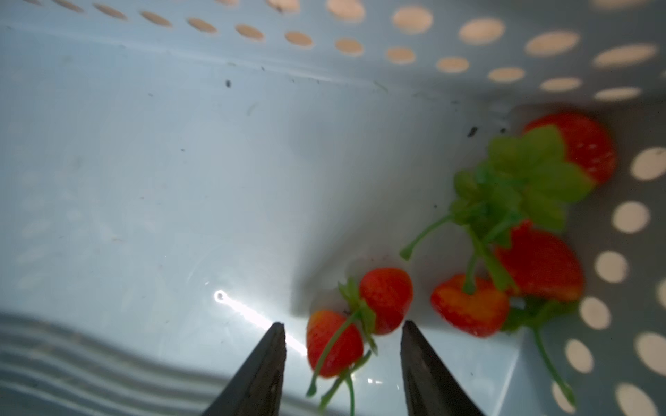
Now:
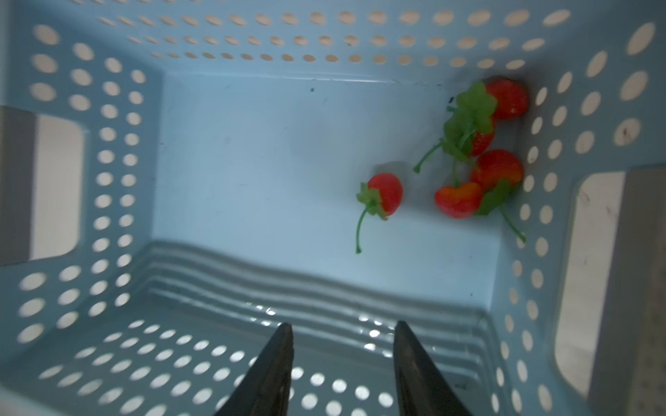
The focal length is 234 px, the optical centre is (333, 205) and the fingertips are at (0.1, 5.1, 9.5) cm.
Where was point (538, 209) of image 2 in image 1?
[609, 364]
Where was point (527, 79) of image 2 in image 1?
[615, 117]
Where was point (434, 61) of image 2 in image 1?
[461, 66]
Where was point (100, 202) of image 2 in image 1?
out of view
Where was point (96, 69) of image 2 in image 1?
out of view
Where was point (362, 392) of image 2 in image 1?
out of view
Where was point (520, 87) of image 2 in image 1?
[602, 131]
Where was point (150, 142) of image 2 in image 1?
out of view
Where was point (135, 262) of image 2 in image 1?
out of view
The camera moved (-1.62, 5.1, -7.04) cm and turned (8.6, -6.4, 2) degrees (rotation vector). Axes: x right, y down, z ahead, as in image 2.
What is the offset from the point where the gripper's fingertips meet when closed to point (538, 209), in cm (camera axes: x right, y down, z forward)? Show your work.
Match in image 1: (609, 364)
Lens distortion: small
With the camera's turn undone = (609, 364) rotated by (-8.6, 6.4, -2) degrees = (738, 444)
Parallax in y = 444 - 209 = 235 px
Pixels from centre = 444 - 205 = 239 px
Depth = (focal length * move down - pixels from centre * move ahead) / parallax = (234 * 5.1 - 239 * (-7.04)) / 235 = (1193.4 - (-1682.56)) / 235 = 2875.96 / 235 = 12.2 cm
Right of the camera = (x - centre x) * depth / focal length = (538 - 333) * 12.2 / 234 = 10.7 cm
Down from the camera = (y - centre y) * depth / focal length = (209 - 205) * 12.2 / 234 = 0.2 cm
From the fingertips = (right, down, depth) - fingertips = (10.7, 0.2, 12.2) - (0.1, 5.1, 9.5) = (10.6, -4.9, 2.7) cm
Between the fingers? no
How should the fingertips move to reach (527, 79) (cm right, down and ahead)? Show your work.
Match in image 1: (615, 117)
Lens distortion: small
With the camera's turn undone = (615, 117) rotated by (-8.6, 6.4, -2) degrees = (668, 134)
Parallax in x = 668 - 527 = 141 px
Pixels from centre = 668 - 333 = 335 px
Depth = (focal length * move right - pixels from centre * move ahead) / parallax = (234 * (-1.62) - 335 * (-7.04)) / 141 = (-379.08 - (-2358.4)) / 141 = 1979.32 / 141 = 14.0 cm
Right of the camera ~ 11.6 cm
Down from the camera ~ -7.1 cm
From the fingertips = (right, down, depth) - fingertips = (11.6, -7.1, 14.0) - (0.1, 5.1, 9.5) = (11.5, -12.2, 4.5) cm
Between the fingers? no
